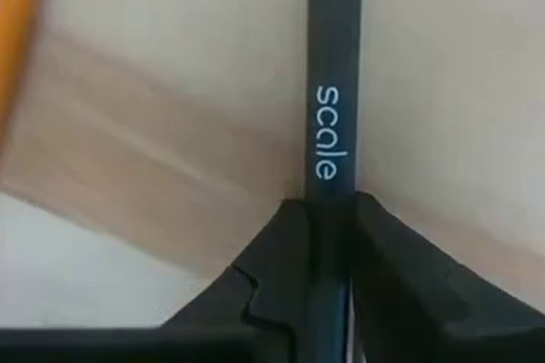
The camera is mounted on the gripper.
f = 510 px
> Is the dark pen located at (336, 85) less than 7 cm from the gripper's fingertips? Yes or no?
yes
